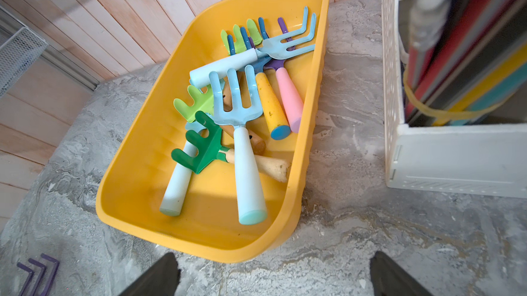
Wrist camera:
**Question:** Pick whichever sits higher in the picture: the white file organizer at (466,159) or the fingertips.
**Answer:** the white file organizer at (466,159)

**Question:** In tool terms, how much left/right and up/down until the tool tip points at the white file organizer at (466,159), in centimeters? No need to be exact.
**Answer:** 12 to the right, 3 up

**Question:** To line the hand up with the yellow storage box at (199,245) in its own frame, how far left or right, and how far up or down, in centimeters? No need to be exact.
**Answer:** 6 to the left, 4 down

